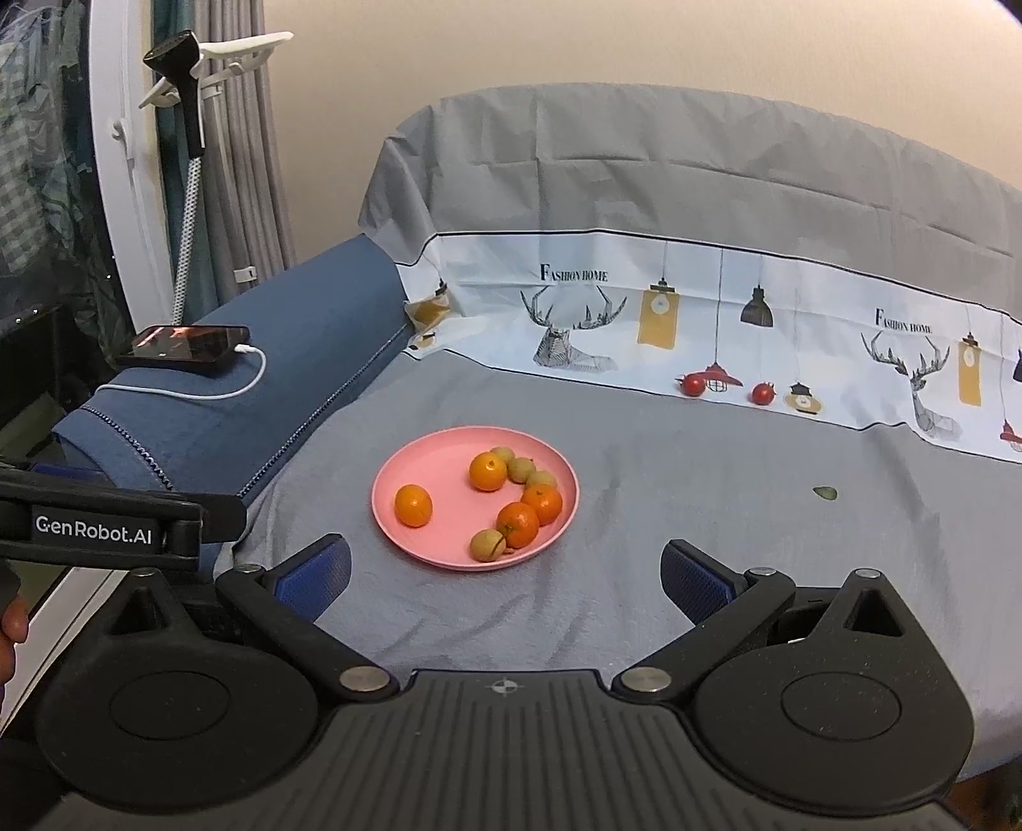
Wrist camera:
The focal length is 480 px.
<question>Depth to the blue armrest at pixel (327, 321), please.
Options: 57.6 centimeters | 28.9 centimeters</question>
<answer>57.6 centimeters</answer>
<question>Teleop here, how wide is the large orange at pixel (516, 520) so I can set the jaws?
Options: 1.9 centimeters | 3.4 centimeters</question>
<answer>3.4 centimeters</answer>
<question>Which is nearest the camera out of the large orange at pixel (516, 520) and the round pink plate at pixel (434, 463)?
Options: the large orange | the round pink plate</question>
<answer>the large orange</answer>
